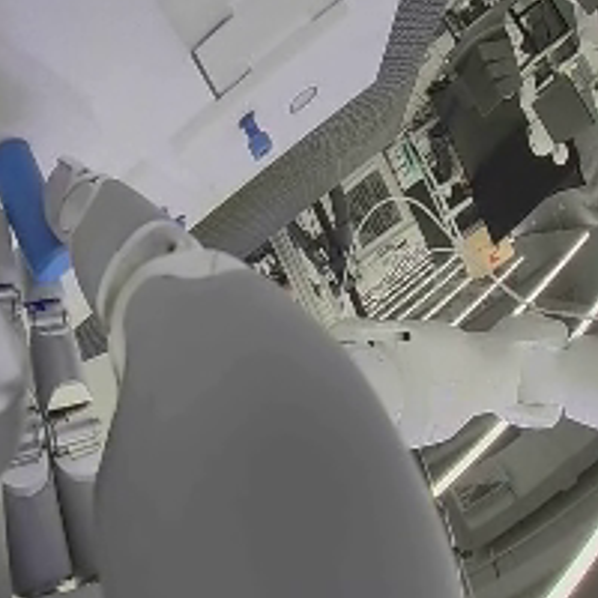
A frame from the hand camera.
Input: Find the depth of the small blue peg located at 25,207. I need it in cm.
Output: 10.4 centimeters
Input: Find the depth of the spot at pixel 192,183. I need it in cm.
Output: 26.1 centimeters
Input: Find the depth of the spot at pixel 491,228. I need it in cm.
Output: 305.2 centimeters
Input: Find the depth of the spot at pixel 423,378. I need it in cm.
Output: 43.0 centimeters
